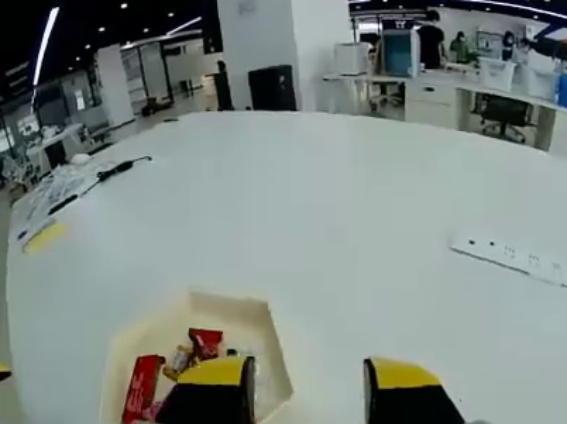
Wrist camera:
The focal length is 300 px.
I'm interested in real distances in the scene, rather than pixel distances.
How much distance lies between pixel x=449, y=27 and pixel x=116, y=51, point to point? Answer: about 7.29 m
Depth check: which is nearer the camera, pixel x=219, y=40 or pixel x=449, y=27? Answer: pixel x=219, y=40
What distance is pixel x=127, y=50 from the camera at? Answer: about 5.39 m
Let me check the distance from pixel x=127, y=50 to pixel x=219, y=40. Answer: about 4.12 m
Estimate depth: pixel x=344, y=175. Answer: about 0.61 m
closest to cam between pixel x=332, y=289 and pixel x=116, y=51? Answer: pixel x=332, y=289
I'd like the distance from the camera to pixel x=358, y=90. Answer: about 2.99 m
